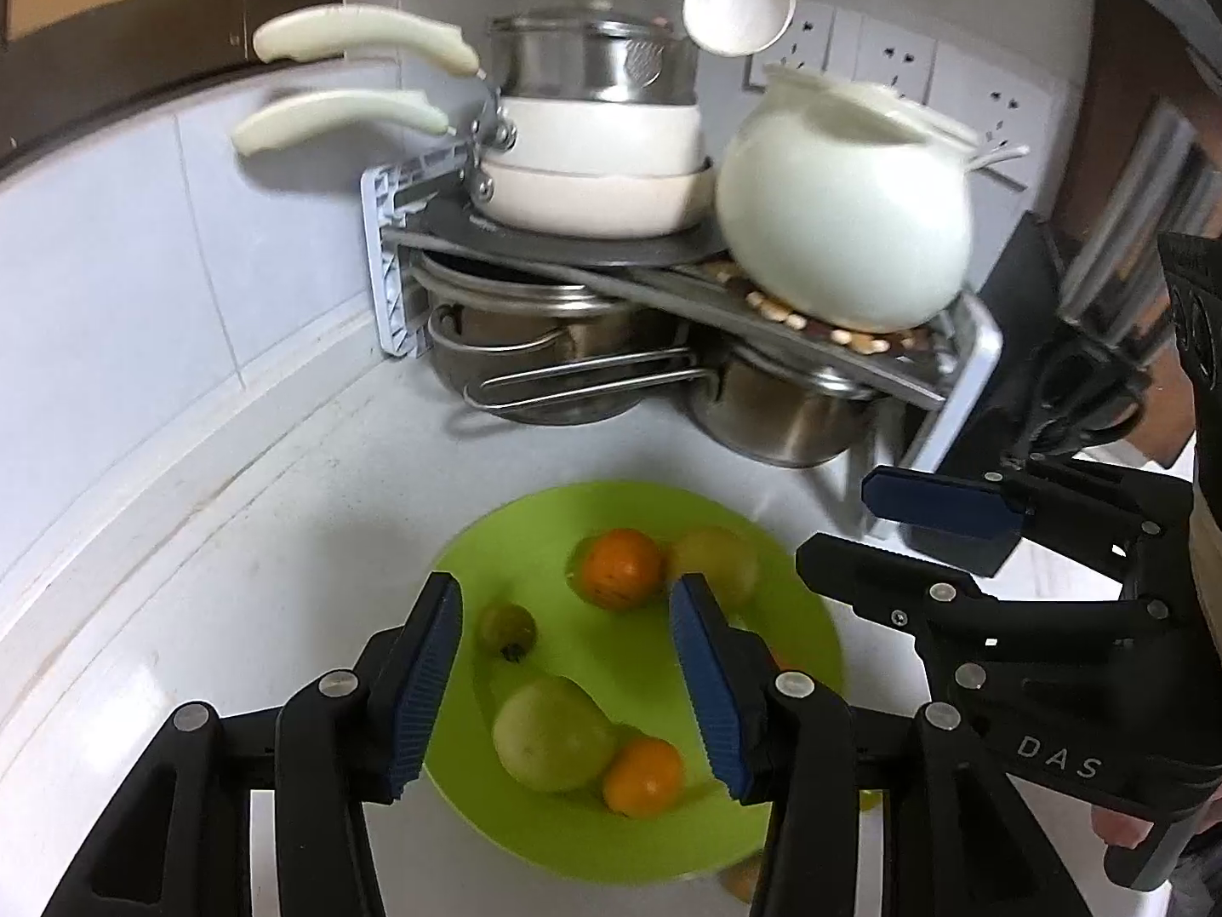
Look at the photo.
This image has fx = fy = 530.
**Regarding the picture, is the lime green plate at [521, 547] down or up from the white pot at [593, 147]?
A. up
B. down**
B. down

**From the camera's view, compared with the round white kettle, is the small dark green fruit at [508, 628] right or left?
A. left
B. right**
A. left

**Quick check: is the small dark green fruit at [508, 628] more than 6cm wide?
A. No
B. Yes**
A. No

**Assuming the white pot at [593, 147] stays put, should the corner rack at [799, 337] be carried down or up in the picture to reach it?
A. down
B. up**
B. up

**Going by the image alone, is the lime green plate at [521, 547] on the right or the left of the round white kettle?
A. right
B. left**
B. left

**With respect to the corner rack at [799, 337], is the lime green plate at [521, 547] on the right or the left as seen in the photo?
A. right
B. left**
B. left

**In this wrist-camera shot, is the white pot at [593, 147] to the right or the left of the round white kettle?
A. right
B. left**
B. left

